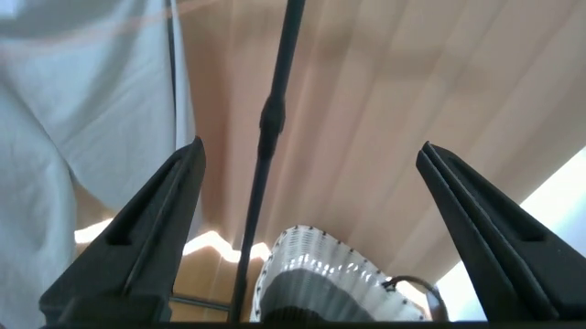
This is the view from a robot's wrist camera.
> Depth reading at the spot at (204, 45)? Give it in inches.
24.0 in
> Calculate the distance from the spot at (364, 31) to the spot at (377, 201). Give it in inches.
19.4 in
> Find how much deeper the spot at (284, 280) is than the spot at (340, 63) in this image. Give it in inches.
5.2 in
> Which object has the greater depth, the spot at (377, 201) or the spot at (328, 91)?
the spot at (377, 201)
